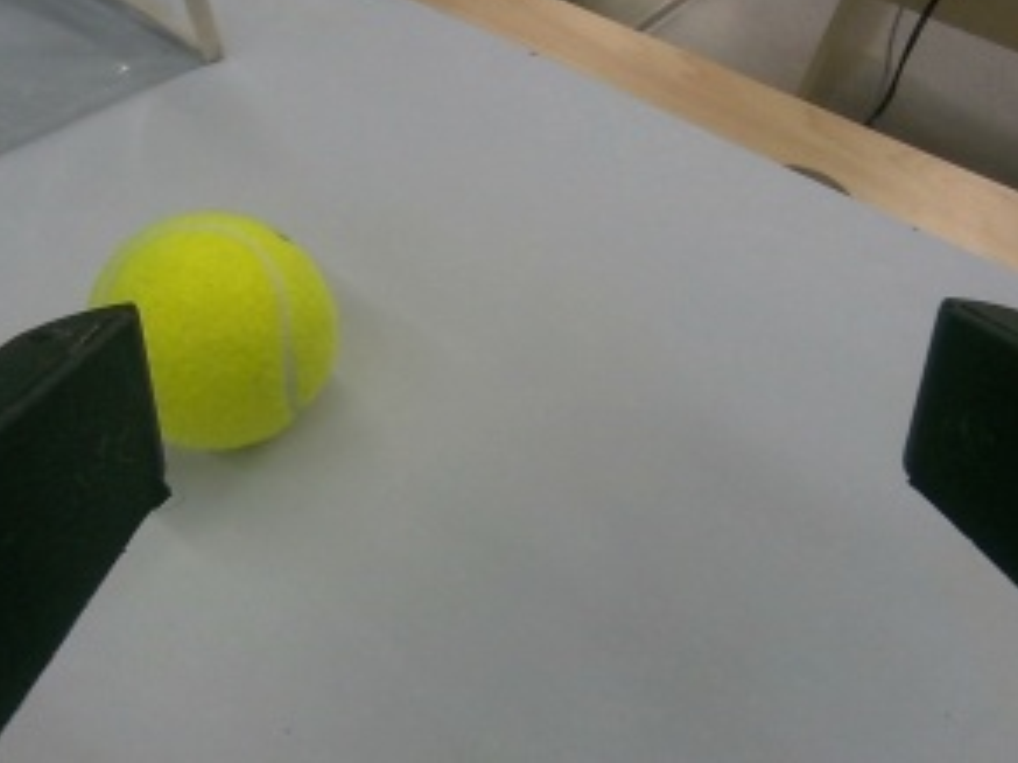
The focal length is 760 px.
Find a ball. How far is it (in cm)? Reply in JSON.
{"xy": [222, 330], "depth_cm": 18.8}
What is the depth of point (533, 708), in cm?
19.2
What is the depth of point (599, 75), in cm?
41.9
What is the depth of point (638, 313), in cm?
28.2
